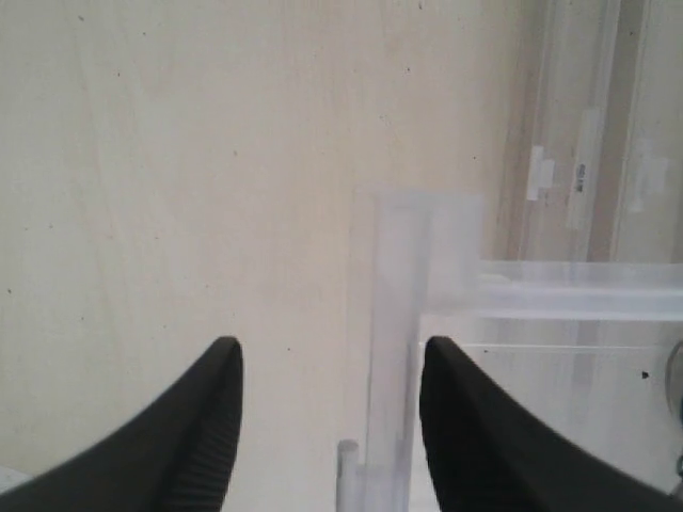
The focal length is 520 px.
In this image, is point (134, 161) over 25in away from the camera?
No

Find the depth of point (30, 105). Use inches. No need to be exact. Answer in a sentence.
The z-distance from the camera to point (30, 105) is 10in.

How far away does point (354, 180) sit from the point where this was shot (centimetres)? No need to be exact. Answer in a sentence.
Point (354, 180) is at a depth of 30cm.

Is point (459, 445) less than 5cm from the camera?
No

